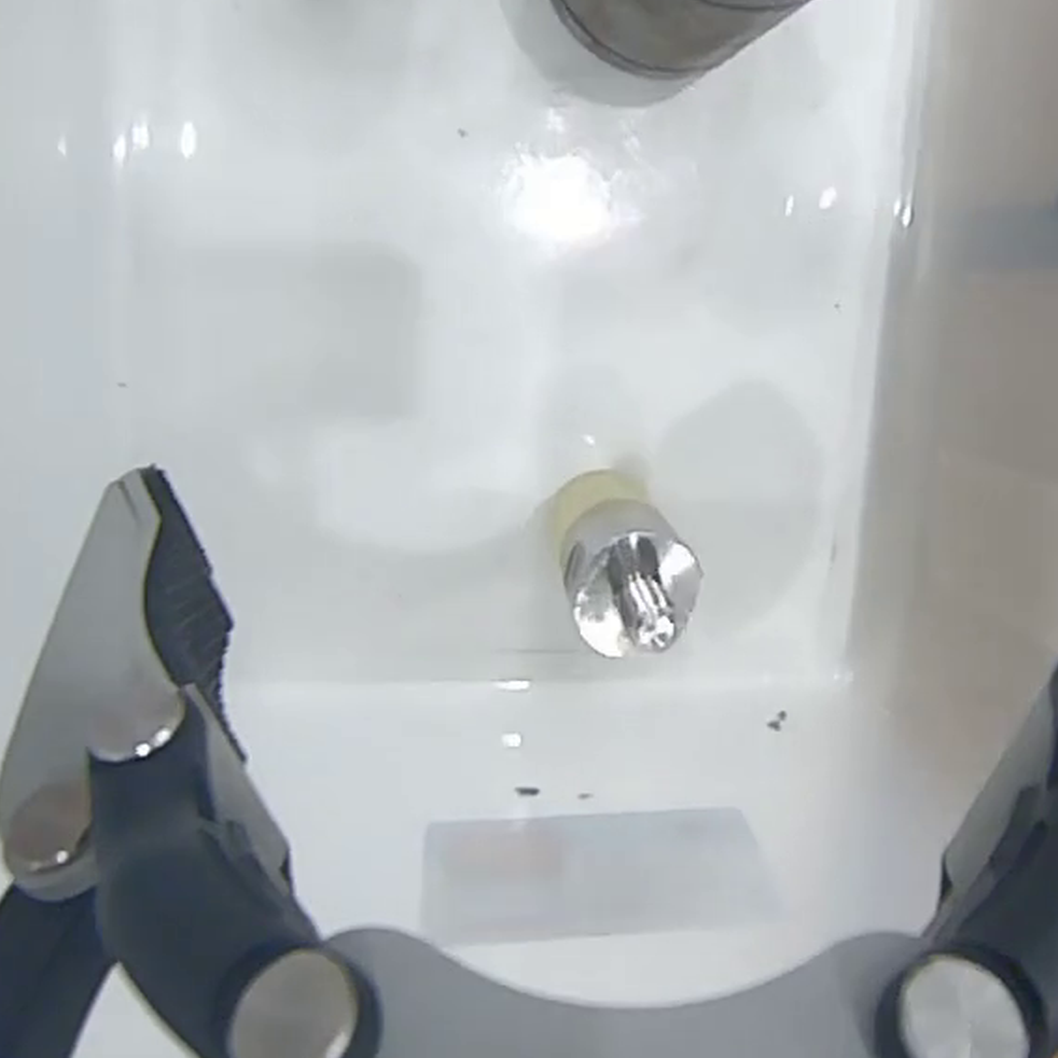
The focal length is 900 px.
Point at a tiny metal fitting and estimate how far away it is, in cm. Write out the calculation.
Pixel: (626, 581)
Endpoints: (561, 584), (683, 543)
Apparent size = √((683 - 561)² + (584 - 543)²) = 129 px
True size ≈ 2.5 cm
Depth = focal length · true size / apparent size = 900 · 2.5 / 129 = 17.4 cm
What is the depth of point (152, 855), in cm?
7.2
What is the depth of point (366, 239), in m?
0.19
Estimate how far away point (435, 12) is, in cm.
18.3
